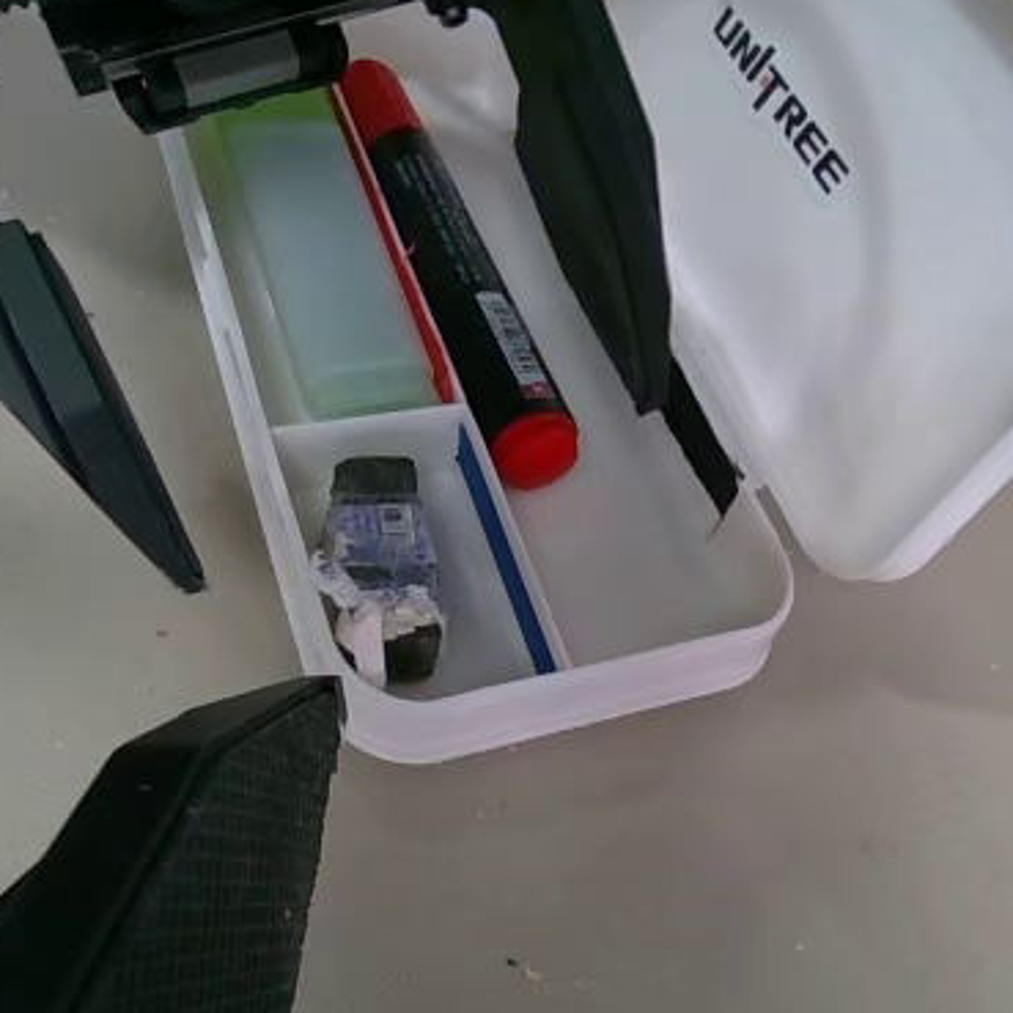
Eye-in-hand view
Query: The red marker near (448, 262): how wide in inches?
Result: ~0.6 inches
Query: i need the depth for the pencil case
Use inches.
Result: ~8.1 inches
